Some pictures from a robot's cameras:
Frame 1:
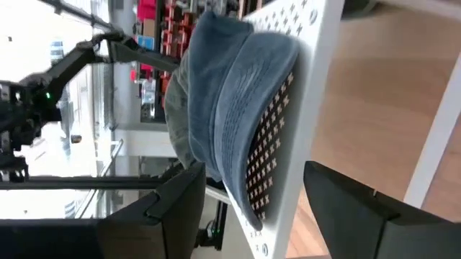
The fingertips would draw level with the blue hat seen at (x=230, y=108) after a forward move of 61 millimeters.
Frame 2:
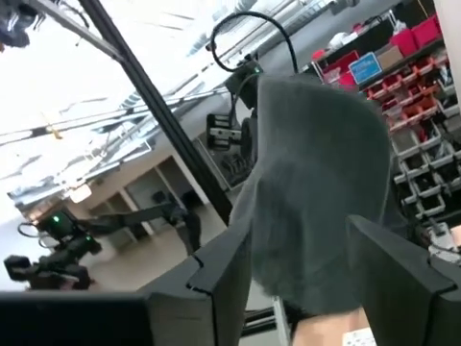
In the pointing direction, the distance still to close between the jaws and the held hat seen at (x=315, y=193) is 35 millimeters.
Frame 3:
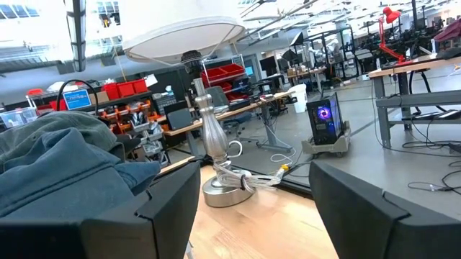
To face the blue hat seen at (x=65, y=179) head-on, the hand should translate 153 millimeters to the left and 52 millimeters down.
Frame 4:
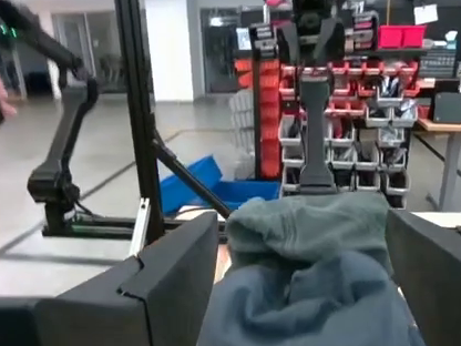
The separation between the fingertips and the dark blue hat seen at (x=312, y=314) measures 178 millimeters.
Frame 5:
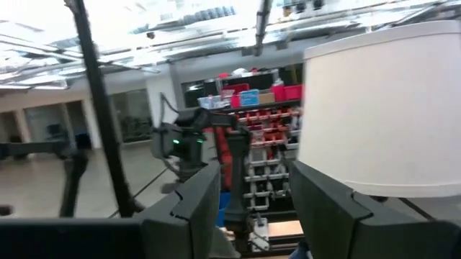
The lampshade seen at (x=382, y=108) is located 251 millimeters from the end effector's fingertips.
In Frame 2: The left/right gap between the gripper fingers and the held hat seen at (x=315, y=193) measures 11 millimeters to the right.
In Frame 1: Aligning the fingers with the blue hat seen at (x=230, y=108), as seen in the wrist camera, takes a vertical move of 14 millimeters up.
